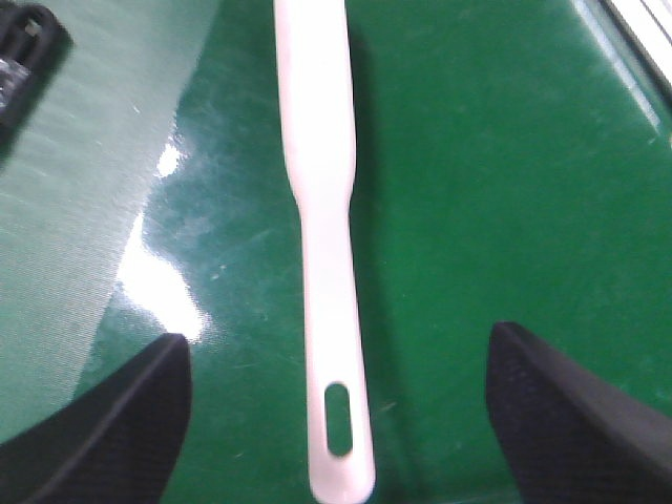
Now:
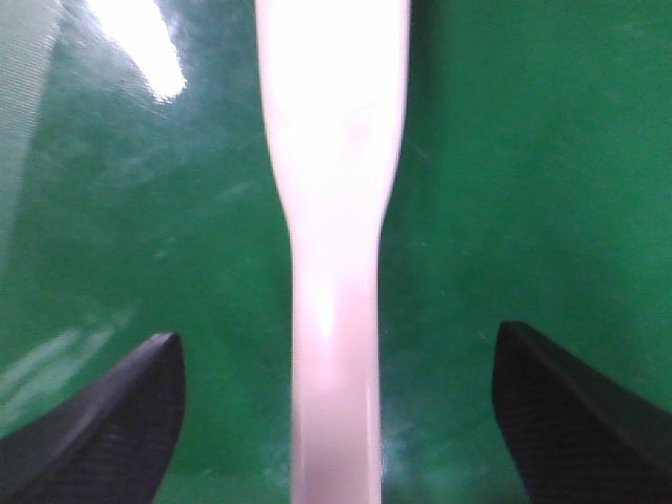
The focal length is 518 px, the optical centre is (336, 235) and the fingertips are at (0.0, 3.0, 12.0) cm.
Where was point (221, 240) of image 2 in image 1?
[254, 266]
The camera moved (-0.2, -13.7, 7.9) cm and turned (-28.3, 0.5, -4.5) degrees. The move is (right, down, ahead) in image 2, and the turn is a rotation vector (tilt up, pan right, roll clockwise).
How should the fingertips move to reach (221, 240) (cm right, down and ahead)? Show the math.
In image 1: (254, 266)
Lens distortion: small
Without the rotation = (254, 266) rotated by (28.3, -0.5, 4.5) degrees = (249, -13)
Disparity in y = -13 - 240 = -253 px
Pixels from centre = -13 - 235 = -248 px
Depth = (focal length * move down - pixels from centre * move ahead) / disparity = (518 * (-13.7) - (-248) * 7.9) / (-253) = (-7096.6 - (-1959.2)) / (-253) = -5137.4 / (-253) = 20.3 cm
Right of the camera = (x - centre x) * depth / focal length = (221 - 336) * 20.3 / 518 = -4.5 cm
Down from the camera = (y - centre y) * depth / focal length = (240 - 235) * 20.3 / 518 = 0.2 cm
From the fingertips = (right, down, depth) - fingertips = (-4.5, 0.2, 20.3) - (0.0, 3.0, 12.0) = (-4.5, -2.8, 8.3) cm
Would closing now pinch that exact spot? no
